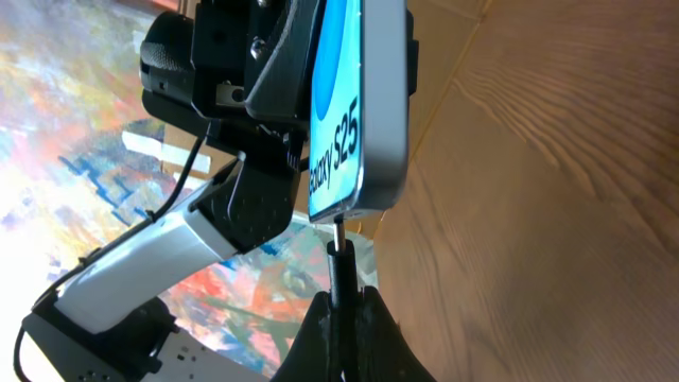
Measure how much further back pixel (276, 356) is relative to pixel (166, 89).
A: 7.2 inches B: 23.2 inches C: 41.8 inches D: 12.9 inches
C

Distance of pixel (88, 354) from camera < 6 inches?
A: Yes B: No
B

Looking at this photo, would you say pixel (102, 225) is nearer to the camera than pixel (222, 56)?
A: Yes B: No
B

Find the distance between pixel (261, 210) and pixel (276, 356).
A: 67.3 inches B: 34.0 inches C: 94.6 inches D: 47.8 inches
D

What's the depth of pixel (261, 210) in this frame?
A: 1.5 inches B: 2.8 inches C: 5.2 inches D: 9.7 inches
D

